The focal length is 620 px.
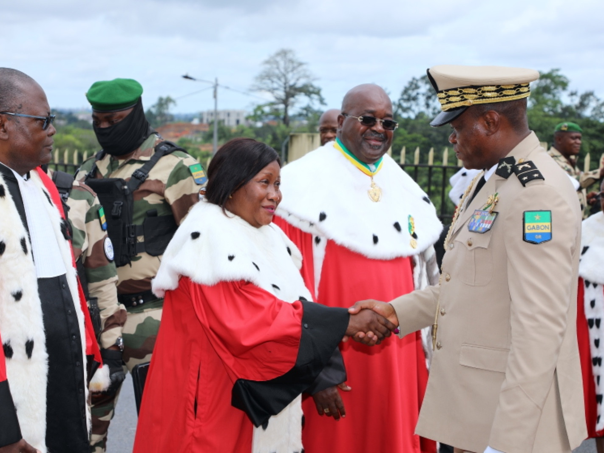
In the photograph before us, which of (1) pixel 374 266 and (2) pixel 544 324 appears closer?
(2) pixel 544 324

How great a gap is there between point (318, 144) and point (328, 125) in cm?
224

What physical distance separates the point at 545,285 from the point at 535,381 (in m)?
0.35

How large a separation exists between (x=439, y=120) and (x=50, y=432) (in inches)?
87.8

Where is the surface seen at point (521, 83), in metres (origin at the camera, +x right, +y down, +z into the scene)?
(0.90, -0.59, 2.58)

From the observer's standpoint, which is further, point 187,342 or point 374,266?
point 374,266

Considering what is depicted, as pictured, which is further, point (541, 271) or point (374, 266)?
point (374, 266)

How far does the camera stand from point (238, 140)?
119 inches

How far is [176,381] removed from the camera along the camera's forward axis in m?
2.86

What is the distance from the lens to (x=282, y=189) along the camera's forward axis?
4.04 metres

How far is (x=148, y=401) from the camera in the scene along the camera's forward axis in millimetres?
2975

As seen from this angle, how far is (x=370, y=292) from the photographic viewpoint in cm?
385

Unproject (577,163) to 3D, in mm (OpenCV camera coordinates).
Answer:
(7124, -1633, 16211)

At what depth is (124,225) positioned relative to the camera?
4.12 m

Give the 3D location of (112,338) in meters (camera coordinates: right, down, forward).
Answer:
(-1.13, 0.67, 3.69)

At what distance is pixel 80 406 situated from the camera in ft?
9.25

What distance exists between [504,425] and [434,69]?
1.52 meters

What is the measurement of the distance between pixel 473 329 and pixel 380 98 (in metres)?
1.91

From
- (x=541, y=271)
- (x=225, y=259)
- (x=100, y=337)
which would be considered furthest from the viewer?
(x=100, y=337)

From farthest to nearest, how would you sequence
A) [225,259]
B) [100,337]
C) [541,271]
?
[100,337] → [225,259] → [541,271]

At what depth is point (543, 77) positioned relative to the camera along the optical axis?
88.0 feet

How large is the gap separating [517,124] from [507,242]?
0.57 m

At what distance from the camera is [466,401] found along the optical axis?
2621mm
